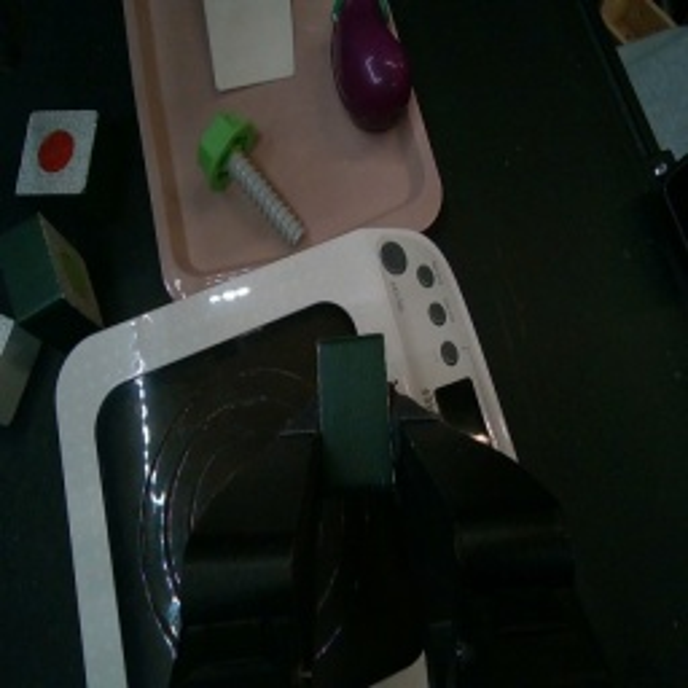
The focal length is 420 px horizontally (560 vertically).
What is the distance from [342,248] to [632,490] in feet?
0.527

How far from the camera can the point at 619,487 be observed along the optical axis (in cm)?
19.7

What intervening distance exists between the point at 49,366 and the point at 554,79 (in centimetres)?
29.2

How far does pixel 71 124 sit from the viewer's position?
199 mm

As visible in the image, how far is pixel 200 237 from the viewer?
0.214 metres

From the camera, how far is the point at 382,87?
205 millimetres

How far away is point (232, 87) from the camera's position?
229mm

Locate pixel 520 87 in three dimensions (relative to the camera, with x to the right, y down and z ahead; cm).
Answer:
(10.0, -11.2, 24.0)

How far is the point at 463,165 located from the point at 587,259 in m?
0.075

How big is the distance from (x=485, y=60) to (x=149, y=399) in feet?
0.739

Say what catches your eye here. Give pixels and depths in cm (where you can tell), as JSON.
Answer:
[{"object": "white stove", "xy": [135, 377]}, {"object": "pink tray", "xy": [323, 205], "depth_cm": 21.9}]

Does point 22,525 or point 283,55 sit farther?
point 283,55

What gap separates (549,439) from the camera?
20.0 centimetres

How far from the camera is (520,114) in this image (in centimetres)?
23.6

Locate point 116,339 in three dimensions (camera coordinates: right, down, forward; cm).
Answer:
(-9.3, -0.2, 17.0)

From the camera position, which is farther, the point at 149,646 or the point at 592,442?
the point at 592,442

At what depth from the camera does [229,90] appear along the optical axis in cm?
23.2
